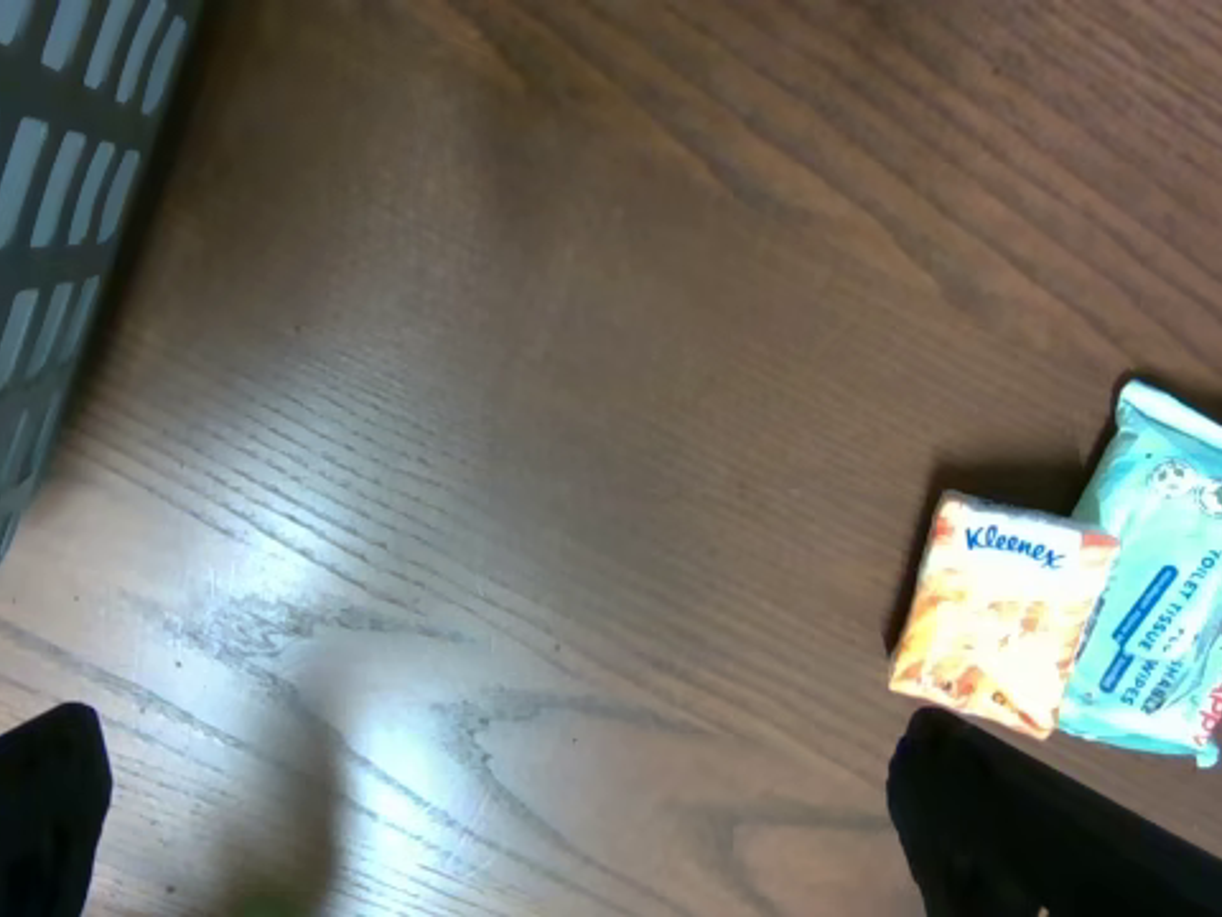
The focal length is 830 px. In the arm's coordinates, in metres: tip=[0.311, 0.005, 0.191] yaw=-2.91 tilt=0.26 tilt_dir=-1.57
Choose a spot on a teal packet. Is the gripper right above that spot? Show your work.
Teal packet: pixel (1192, 495)
Where the gripper would land: (456, 441)
Error right in the image ≈ 0.249 m
Error up in the image ≈ -0.012 m
Image right, in the arm's axes = (cos(yaw), sin(yaw)) = (cos(-2.91), sin(-2.91)) = (-0.973, -0.230)
Image up, in the arm's axes = (-sin(yaw), cos(yaw)) = (0.230, -0.973)
Move = error right × image right + error up × image up = 0.249 × (-0.973, -0.230) + (-0.012) × (0.230, -0.973) = (-0.245, -0.046) m
Target = tip + move = (0.311, 0.005) + (-0.245, -0.046) = (0.066, -0.041) m
Distance to move = √((-0.245)² + (-0.046)²) = 0.249 m
Lined up (within 0.02 m)? 0.249 ≥ 0.02, so no
